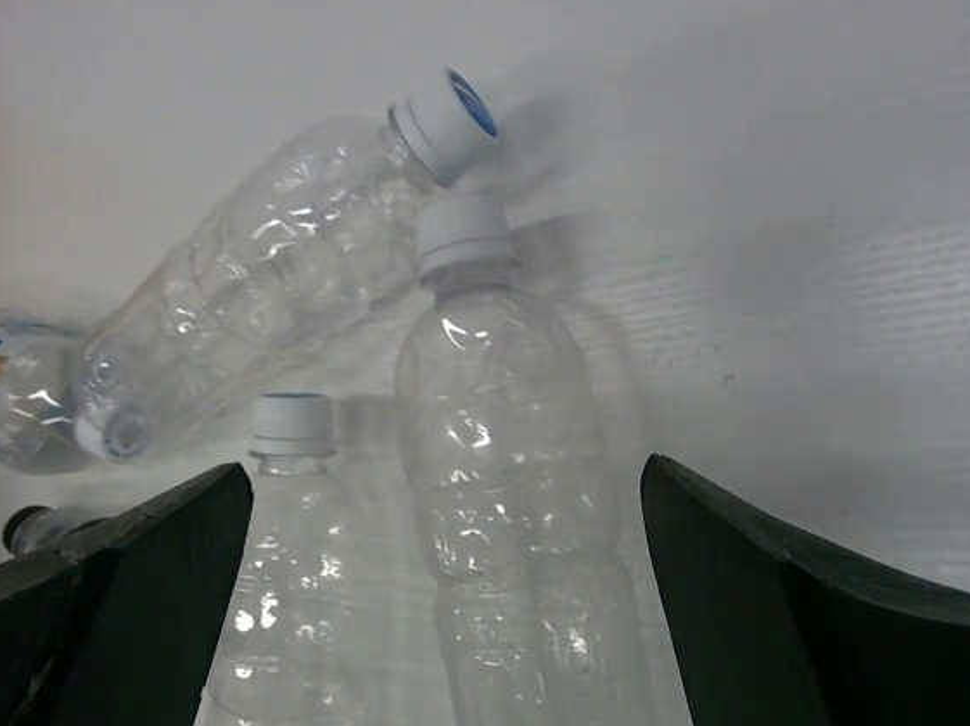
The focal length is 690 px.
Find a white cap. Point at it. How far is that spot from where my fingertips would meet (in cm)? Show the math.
Where the fingertips would meet: at (444, 475), depth ≈ 14.9 cm
White cap: at (448, 127), depth ≈ 21.1 cm
Forward = object depth − fingertip depth = 21.1 − 14.9 = 6.2 cm
Right of the fingertips ≈ -0.1 cm
Down from the fingertips ≈ -10.0 cm
Straight-line distance = √(forward² + right² + down²) = √(6.2² + (-0.1)² + (-10.0)²) = 11.8 cm
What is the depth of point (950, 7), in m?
0.179
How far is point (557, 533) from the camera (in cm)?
23.1
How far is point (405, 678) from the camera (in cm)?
27.4
